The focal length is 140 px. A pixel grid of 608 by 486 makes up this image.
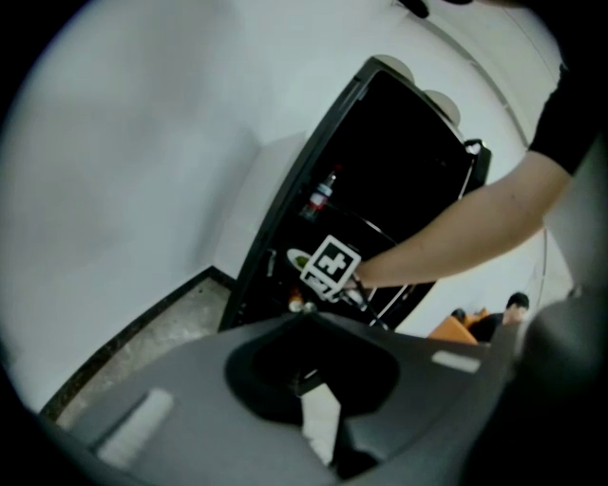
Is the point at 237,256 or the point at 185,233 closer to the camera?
the point at 185,233

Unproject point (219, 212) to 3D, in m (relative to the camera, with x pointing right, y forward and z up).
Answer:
(-0.372, 0.564, 0.136)

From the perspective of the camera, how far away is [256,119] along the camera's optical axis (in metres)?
0.415

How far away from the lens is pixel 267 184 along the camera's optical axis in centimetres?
61.5

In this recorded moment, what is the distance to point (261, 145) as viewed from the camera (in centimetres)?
56.3

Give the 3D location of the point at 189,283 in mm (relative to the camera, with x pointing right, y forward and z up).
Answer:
(-560, 570, -195)

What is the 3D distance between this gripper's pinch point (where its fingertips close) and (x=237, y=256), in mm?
701

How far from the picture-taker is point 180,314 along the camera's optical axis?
468 mm

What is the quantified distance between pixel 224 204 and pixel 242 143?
26.4 cm

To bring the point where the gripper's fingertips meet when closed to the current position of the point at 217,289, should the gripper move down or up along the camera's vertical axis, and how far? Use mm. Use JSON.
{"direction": "down", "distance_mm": 213}

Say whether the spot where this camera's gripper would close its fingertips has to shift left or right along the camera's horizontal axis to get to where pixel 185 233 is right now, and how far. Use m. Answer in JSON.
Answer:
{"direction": "left", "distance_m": 0.431}

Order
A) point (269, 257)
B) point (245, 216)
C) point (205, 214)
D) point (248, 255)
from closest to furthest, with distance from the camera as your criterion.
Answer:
point (248, 255), point (269, 257), point (205, 214), point (245, 216)

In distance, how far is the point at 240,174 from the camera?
55.3 cm

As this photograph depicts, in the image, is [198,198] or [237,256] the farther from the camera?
[237,256]

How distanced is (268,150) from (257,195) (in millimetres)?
212

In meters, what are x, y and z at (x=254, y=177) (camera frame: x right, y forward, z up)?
(-0.236, 0.607, 0.302)

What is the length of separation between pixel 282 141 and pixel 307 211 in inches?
14.12

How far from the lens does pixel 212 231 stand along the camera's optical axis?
57.9 cm

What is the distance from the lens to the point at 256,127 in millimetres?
453

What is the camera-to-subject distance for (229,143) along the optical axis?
1.268 ft

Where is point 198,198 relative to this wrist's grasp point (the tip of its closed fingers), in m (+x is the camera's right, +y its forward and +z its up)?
(-0.365, 0.291, 0.202)

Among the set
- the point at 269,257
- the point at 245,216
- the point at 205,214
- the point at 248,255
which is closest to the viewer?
the point at 248,255

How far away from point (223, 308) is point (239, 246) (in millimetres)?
339

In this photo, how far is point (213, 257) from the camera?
703 mm

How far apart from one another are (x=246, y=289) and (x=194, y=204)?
337 mm

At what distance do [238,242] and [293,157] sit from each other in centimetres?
48.6
